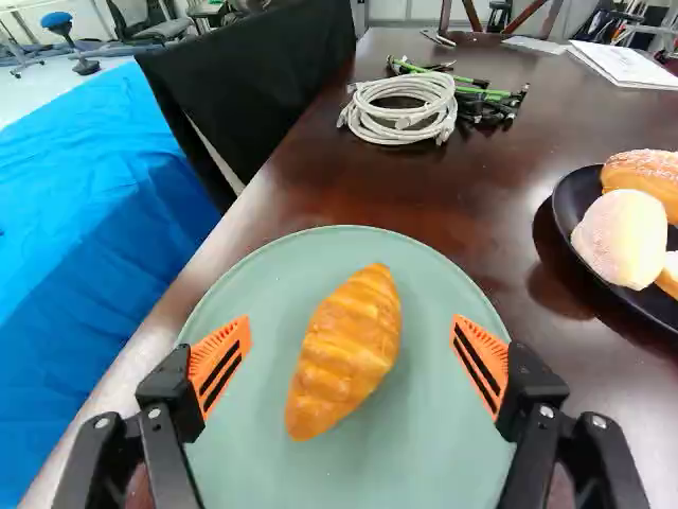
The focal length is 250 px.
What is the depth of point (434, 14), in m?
2.922
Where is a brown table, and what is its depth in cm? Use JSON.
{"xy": [584, 122], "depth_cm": 42.1}
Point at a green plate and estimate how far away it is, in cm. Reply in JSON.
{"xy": [425, 424], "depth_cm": 17.0}
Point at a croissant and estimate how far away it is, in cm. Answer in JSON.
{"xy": [344, 355], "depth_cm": 16.2}
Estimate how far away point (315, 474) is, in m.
0.156
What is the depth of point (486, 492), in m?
0.143
